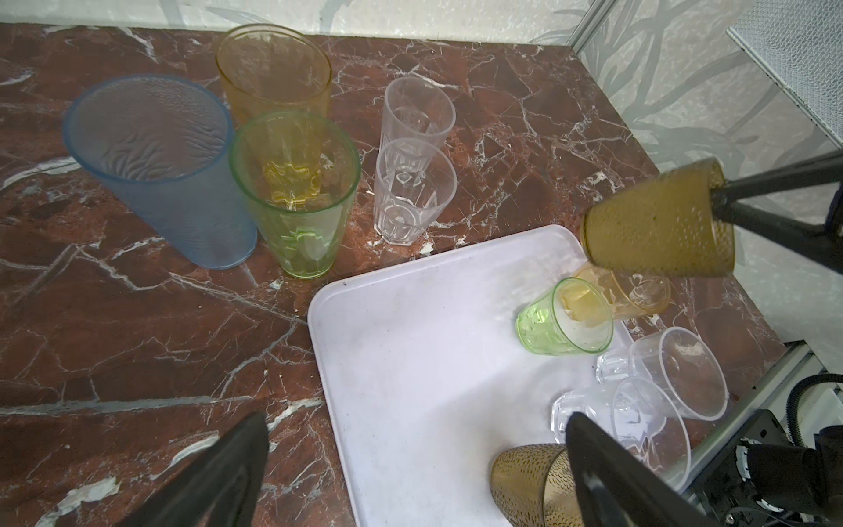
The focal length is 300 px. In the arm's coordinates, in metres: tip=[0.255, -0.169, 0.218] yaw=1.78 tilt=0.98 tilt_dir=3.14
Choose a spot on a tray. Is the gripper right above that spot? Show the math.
Tray: at (440, 394)
Spot straight below the gripper: (351, 426)
Error right in the image ≈ 0.087 m
Error up in the image ≈ 0.026 m
Image right, in the arm's axes = (cos(yaw), sin(yaw)) = (cos(1.78), sin(1.78)) = (-0.208, 0.978)
Image up, in the arm's axes = (-sin(yaw), cos(yaw)) = (-0.978, -0.208)
Move = error right × image right + error up × image up = 0.087 × (-0.208, 0.978) + 0.026 × (-0.978, -0.208) = (-0.044, 0.080) m
Goal = tip + move = (0.255, -0.169) + (-0.044, 0.080) = (0.211, -0.089) m
Distance to move = √((-0.044)² + 0.080²) = 0.091 m
Lined up (within 0.02 m)? 0.091 ≥ 0.02, so no
